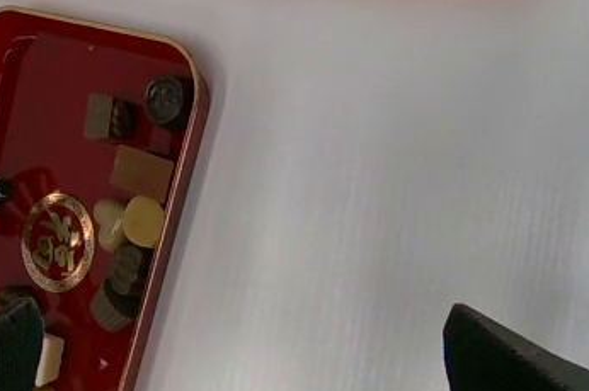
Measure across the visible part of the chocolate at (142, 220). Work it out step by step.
Real size ≈ 2.4 cm
Endpoints: (137, 246), (147, 198)
Apparent size = √((147 − 137)² + (246 − 198)²) = 49 px
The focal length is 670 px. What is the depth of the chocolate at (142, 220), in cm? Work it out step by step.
Depth = focal length × real size ÷ apparent size = 670 × 2.4 ÷ 49 = 32.8 cm
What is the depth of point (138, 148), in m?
0.344
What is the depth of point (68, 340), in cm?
36.8
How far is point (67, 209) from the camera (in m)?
0.371
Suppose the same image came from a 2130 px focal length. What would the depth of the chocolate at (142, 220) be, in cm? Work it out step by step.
Depth = focal length × real size ÷ apparent size = 2130 × 2.4 ÷ 49 = 104.3 cm
